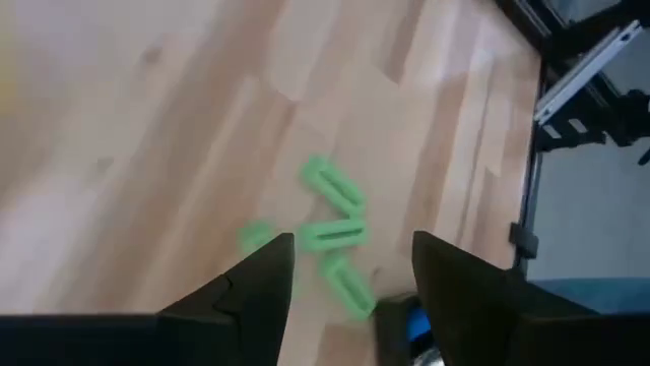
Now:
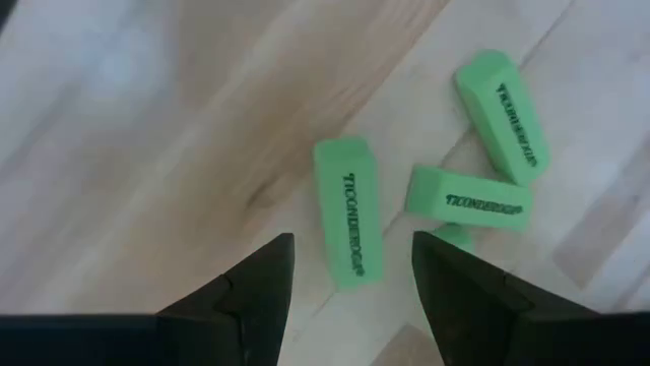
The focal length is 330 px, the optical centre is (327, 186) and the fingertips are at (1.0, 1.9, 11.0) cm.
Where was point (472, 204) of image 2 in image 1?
[333, 236]
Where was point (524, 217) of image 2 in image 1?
[366, 233]
